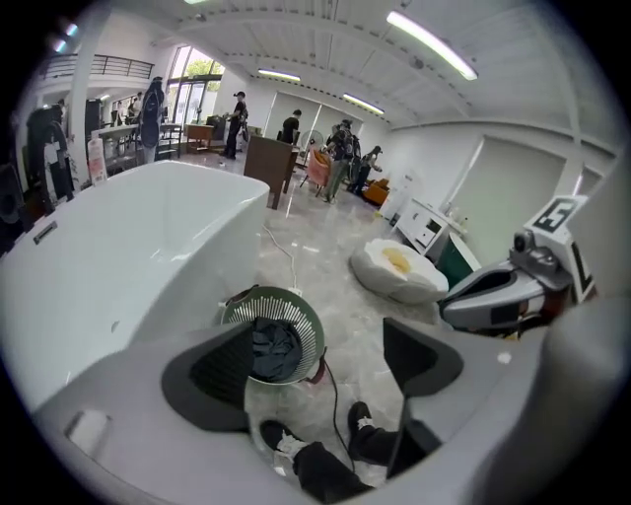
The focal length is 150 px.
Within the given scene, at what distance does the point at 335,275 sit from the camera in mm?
1183

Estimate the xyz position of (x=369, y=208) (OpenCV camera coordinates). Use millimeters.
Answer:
(1267, -1051, 3515)

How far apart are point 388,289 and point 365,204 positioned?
10.246ft

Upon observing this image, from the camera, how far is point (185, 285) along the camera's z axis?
0.215 meters

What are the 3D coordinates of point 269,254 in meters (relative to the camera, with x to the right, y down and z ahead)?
(-0.368, 0.031, 1.101)

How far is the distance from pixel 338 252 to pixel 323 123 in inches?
201.83

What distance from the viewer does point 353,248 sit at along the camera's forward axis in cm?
163.9

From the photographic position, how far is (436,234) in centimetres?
174.8

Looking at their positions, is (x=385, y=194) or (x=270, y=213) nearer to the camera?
(x=270, y=213)

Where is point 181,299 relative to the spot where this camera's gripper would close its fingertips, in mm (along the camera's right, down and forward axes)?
(-253, 34, 96)

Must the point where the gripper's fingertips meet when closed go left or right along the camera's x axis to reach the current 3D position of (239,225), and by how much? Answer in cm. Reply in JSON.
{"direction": "left", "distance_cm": 24.5}

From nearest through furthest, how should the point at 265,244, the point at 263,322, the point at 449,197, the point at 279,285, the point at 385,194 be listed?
the point at 263,322 < the point at 279,285 < the point at 265,244 < the point at 449,197 < the point at 385,194

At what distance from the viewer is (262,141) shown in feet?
4.084

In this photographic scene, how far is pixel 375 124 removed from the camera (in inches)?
162.06

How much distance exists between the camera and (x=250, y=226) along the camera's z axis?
534 mm

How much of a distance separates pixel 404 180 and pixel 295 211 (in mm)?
2695

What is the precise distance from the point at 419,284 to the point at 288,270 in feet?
3.090

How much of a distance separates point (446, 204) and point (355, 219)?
1.610 meters

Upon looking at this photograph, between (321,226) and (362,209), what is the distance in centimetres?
178.3

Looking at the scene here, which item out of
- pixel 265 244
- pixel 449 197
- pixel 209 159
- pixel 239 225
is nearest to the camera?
pixel 239 225

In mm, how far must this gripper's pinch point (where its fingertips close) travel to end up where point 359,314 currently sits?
967

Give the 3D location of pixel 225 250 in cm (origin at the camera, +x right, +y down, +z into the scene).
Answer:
(-24.8, -0.2, 36.2)

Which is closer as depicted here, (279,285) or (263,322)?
(263,322)

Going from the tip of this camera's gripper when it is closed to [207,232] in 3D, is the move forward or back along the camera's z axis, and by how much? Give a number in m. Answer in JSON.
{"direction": "forward", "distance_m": 0.172}

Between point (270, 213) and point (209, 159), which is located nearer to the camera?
point (270, 213)

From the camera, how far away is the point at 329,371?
0.609 meters

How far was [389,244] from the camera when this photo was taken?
1.511 m
